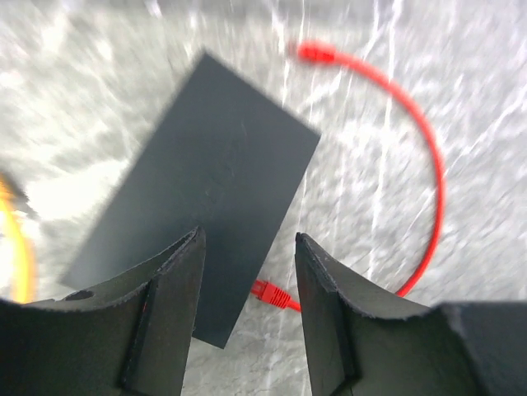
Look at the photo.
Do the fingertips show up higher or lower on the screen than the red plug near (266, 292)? Higher.
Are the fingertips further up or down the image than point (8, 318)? Up.
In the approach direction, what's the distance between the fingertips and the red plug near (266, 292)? 0.8 centimeters.
